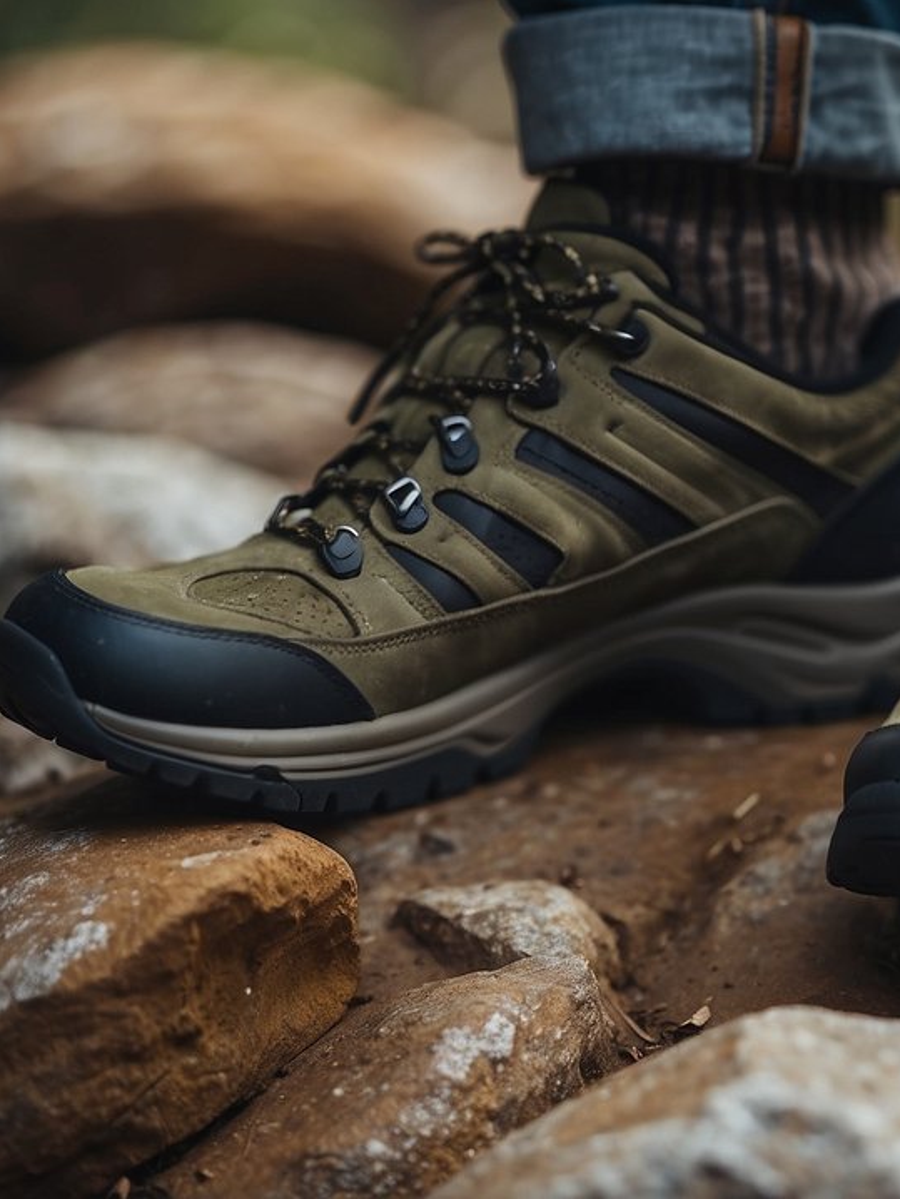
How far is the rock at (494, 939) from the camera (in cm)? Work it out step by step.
Edges: (395, 912), (618, 939)
Actual size ~ 6.1 cm
Apparent size = sqrt((618 - 395)**2 + (939 - 912)**2) = 225 px
Focal length ~ 3620 px
Distance = focal length * actual size / apparent size = 3620 * 6.1 / 225 = 98.1 cm
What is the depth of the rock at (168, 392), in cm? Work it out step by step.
Edges: (41, 366), (348, 437)
Actual size ~ 14.5 cm
Apparent size = sqrt((348 - 41)**2 + (437 - 366)**2) = 315 px
Distance = focal length * actual size / apparent size = 3620 * 14.5 / 315 = 166.6 cm
